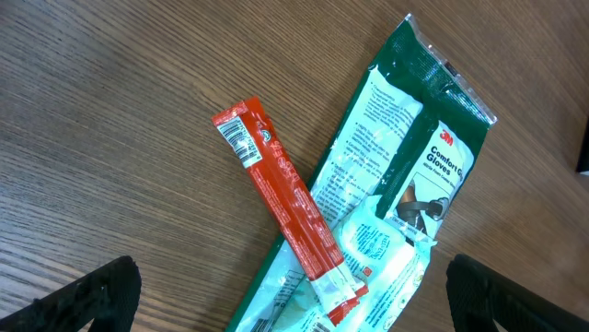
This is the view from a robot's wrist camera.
distance, fingertips to the red stick packet: 97 mm
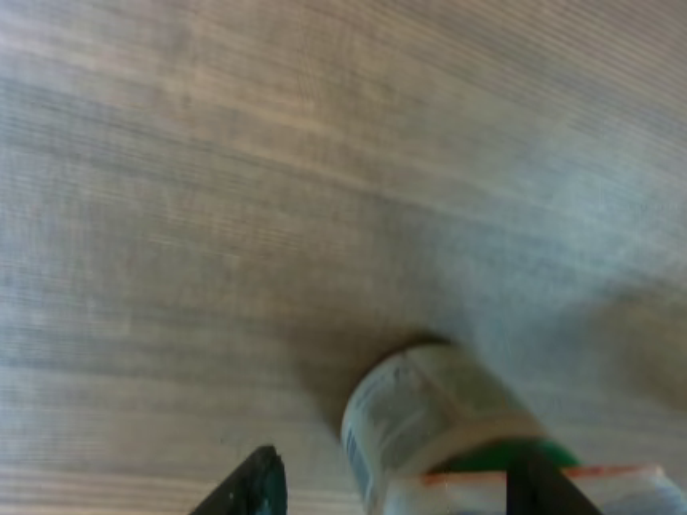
distance, fingertips to the cup seen at (x=424, y=440): 59 mm
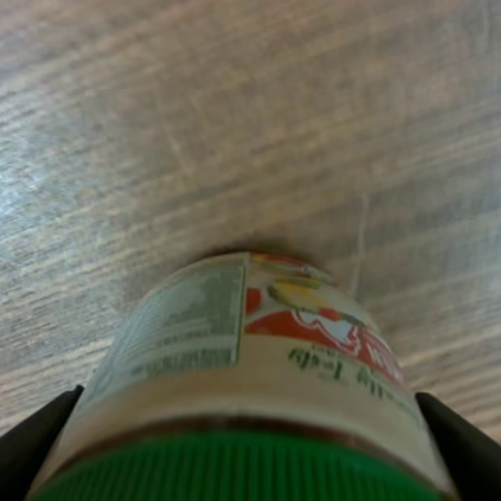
distance, fingertips to the green-lidded jar seen at (x=227, y=334): 28 mm
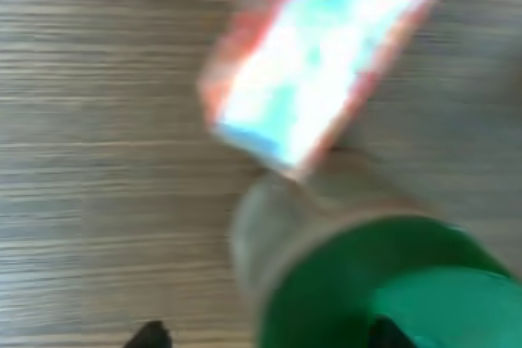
distance, fingertips to the packet seen at (x=339, y=27): 70 mm
